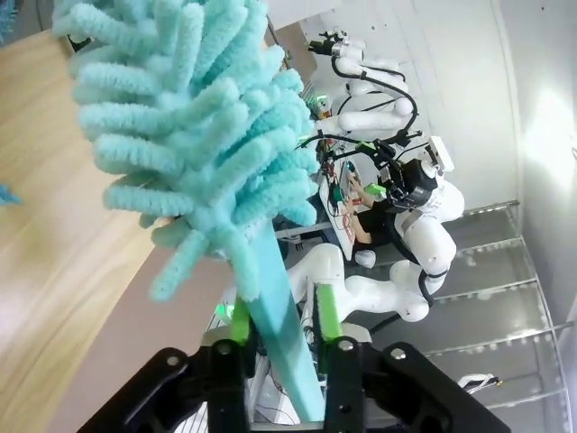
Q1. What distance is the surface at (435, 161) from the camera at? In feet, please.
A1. 1.9

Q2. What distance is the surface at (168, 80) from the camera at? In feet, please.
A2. 0.3

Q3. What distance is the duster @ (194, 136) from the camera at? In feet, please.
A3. 0.3

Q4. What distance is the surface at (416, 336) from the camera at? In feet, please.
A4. 9.6

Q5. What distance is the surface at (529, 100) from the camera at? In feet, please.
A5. 8.4

